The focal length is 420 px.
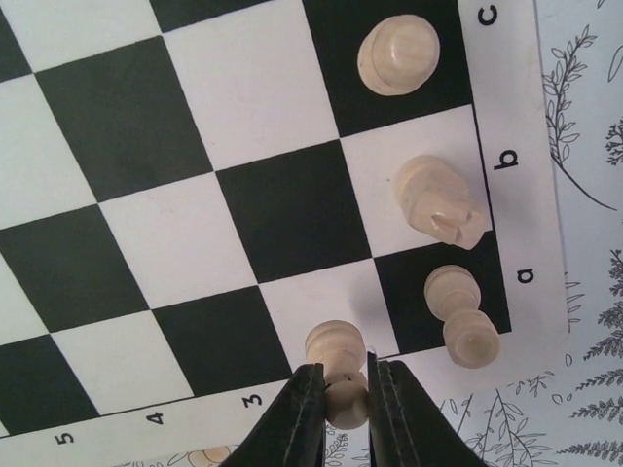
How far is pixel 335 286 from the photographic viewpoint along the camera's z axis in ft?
0.43

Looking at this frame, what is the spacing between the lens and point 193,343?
143 mm

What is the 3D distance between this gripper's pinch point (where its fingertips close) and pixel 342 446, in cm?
7.6

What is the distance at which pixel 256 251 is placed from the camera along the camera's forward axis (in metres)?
0.13

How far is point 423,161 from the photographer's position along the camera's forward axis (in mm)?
113

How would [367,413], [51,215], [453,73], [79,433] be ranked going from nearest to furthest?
[367,413] → [453,73] → [51,215] → [79,433]

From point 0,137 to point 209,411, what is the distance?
108mm

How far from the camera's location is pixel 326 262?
12.9 centimetres

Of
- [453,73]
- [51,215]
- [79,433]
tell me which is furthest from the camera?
[79,433]

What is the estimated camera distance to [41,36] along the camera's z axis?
11.4 centimetres

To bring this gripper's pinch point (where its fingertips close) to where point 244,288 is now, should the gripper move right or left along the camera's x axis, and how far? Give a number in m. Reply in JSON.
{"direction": "left", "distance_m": 0.031}

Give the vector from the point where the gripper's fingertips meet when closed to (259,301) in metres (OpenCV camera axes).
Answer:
(-0.026, -0.013, 0.041)

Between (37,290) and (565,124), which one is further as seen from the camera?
(37,290)

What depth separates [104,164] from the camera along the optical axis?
0.12 metres

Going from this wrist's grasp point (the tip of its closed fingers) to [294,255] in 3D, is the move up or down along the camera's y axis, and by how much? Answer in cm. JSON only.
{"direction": "up", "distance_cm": 2.8}

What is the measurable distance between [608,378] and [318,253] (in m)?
0.11

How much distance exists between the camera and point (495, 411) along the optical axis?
14.5 cm

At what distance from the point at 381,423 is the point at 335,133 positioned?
0.08 metres

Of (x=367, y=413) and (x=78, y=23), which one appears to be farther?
(x=78, y=23)

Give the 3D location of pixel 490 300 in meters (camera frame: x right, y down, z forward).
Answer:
(0.057, 0.021, 0.129)

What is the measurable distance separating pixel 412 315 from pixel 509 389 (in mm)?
48

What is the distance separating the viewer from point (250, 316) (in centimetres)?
13.8

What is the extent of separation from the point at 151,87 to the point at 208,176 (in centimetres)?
2.7

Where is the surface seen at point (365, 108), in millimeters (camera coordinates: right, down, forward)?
(15, -34, 112)

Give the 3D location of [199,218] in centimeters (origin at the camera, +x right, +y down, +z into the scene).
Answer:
(-3.3, -0.4, 12.7)

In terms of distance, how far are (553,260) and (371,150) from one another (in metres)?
0.07
